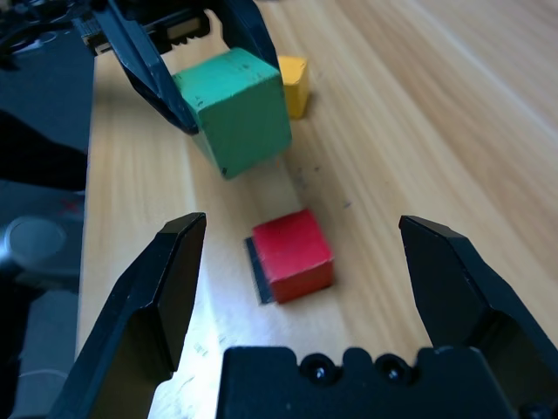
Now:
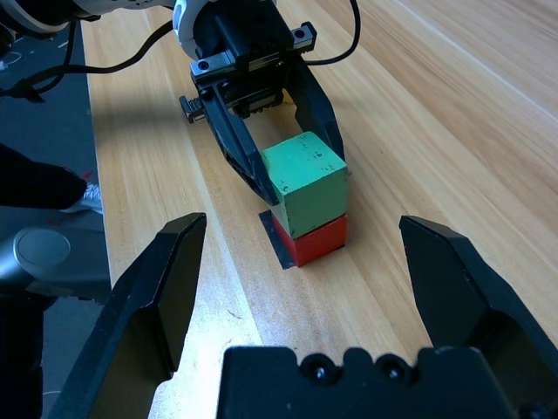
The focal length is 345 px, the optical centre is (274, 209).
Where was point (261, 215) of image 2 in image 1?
[245, 241]
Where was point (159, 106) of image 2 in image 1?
hidden
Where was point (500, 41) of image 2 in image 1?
[536, 67]
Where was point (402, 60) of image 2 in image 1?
[423, 80]
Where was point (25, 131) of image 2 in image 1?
[50, 108]
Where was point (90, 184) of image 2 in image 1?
hidden
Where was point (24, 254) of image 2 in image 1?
[16, 244]
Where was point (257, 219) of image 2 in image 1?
[241, 244]
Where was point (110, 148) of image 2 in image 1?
[104, 148]
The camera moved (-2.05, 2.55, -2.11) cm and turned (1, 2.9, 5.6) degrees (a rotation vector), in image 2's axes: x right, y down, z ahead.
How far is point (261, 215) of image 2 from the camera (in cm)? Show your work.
Match in image 1: (245, 241)
Lens distortion: small
Without the rotation = (245, 241) rotated by (-1, -2.9, -5.6) degrees = (231, 251)
Shift in y = 251 - 215 = 36 px
Pixels from centre = 251 - 209 = 42 px
Depth = (focal length * move down - pixels from centre * move ahead) / shift = (345 * 2.55 - 42 * (-2.11)) / 36 = (879.75 - (-88.62)) / 36 = 968.37 / 36 = 26.9 cm
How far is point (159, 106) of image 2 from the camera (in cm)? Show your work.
Match in image 1: hidden, so can't triangulate
Depth ≈ 37.3 cm
